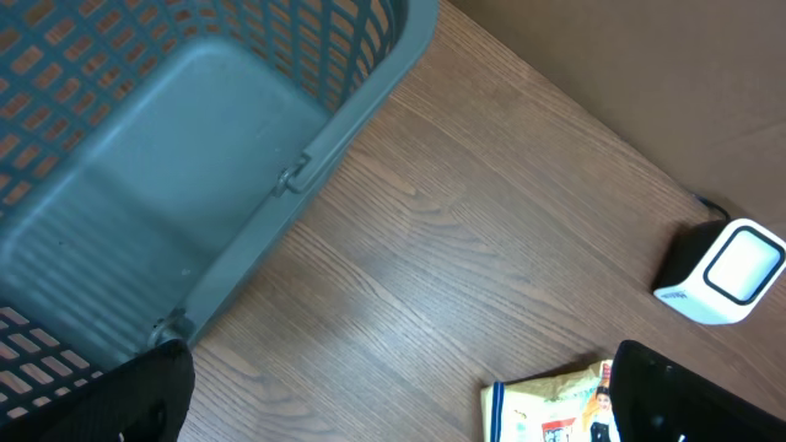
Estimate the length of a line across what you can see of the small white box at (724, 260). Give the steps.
Physical size ~ 14.0 cm
Edges: (687, 316), (751, 221)
Size in pixels = sqrt((751 - 687)**2 + (316 - 221)**2) = 115 px
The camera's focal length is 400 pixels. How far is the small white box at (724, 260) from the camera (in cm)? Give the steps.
Depth = focal length * physical size / size in pixels = 400 * 14.0 / 115 = 48.7 cm
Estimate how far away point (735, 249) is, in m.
0.474
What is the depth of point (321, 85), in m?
0.441
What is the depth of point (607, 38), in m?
0.463
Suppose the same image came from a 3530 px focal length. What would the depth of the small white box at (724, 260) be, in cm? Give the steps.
Depth = focal length * physical size / size in pixels = 3530 * 14.0 / 115 = 429.7 cm
